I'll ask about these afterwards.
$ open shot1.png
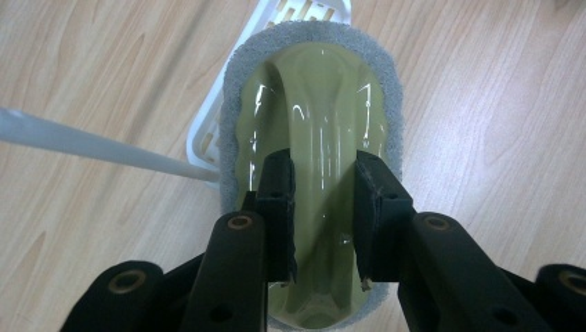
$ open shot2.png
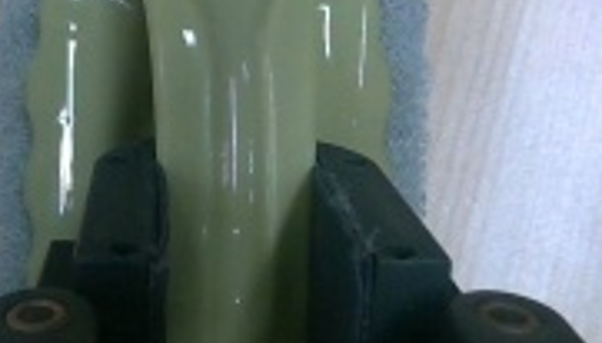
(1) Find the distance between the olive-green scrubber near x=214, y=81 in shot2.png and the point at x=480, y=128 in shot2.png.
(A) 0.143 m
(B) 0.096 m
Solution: A
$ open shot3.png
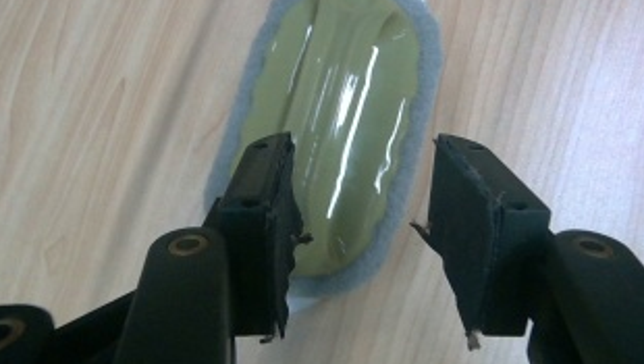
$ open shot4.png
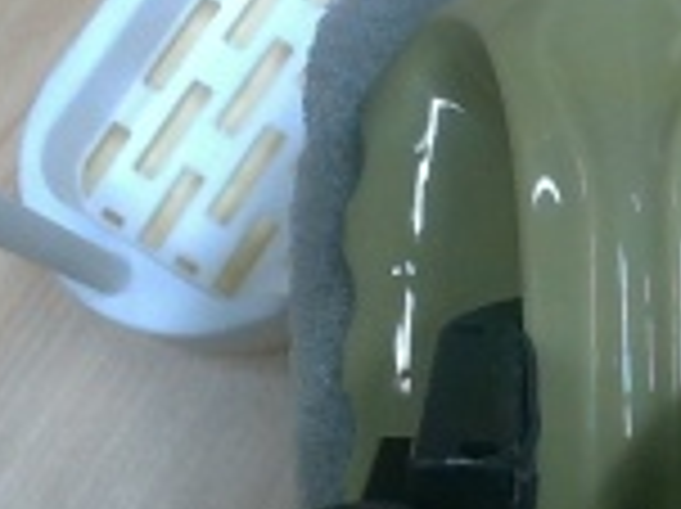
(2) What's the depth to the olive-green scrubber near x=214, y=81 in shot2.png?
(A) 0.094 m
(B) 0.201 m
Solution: A
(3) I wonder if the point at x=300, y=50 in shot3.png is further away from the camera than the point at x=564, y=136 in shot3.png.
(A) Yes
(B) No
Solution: B
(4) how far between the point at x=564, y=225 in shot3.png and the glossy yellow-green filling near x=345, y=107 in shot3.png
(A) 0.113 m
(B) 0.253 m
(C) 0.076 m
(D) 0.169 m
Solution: A
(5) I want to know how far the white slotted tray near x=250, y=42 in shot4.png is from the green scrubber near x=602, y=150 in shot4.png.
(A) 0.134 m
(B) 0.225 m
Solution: A
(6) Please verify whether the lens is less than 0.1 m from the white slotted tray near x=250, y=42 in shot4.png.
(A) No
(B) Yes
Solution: A
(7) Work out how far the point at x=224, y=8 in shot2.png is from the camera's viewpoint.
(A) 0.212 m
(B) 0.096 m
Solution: B
